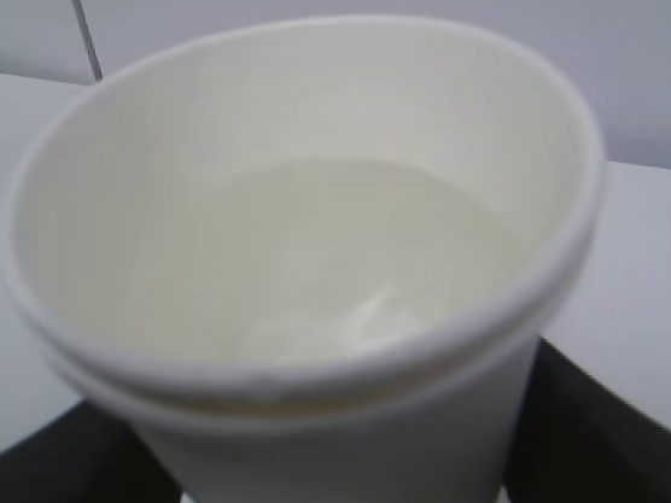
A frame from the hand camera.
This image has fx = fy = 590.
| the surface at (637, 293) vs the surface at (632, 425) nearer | surface at (632, 425) |
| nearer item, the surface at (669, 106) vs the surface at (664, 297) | surface at (664, 297) |
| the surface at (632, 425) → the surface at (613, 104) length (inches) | 10.4 |
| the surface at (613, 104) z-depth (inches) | 11.8 |
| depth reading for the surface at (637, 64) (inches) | 11.2 |
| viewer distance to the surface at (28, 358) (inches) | 9.0 |
